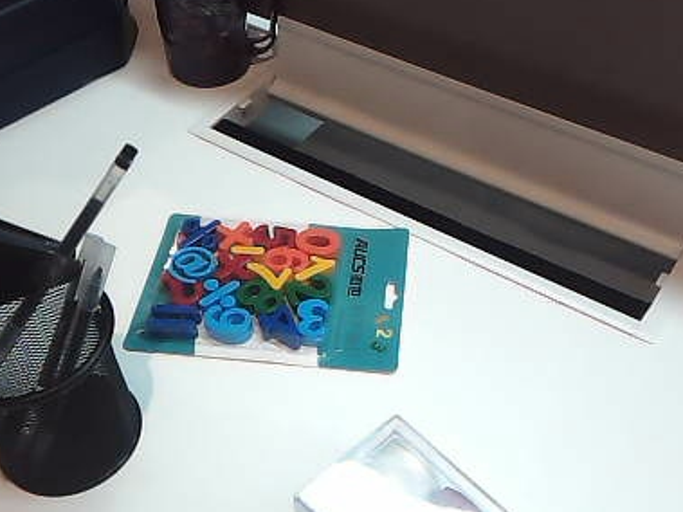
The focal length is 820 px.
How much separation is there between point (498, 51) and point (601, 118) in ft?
0.300

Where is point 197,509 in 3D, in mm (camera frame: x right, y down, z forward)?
(-80, 141, 446)

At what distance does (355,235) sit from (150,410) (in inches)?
7.75

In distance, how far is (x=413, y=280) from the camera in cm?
56.8

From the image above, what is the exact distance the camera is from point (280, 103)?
71.3cm

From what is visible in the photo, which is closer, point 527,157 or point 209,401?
point 209,401

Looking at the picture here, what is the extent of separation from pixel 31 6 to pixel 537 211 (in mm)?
422

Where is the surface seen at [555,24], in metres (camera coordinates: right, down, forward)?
(0.150, -0.162, 0.594)

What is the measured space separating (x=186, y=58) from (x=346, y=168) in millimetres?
182

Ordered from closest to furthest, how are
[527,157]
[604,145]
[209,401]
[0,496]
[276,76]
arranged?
[0,496]
[209,401]
[604,145]
[527,157]
[276,76]

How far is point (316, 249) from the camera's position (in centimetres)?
57.2

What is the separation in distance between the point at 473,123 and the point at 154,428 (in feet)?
1.105

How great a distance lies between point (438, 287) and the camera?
56.2cm

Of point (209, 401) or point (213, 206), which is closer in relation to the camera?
point (209, 401)

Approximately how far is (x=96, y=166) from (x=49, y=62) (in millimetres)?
105

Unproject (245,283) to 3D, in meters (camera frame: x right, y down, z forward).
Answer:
(-0.064, 0.019, 0.549)

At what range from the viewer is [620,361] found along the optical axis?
0.518 metres

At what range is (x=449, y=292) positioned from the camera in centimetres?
56.0

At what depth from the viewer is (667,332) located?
535 mm

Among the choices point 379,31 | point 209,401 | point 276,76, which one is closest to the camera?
point 209,401

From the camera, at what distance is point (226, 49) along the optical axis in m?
0.716

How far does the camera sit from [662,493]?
45.3 cm

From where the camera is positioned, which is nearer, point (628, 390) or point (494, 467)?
point (494, 467)
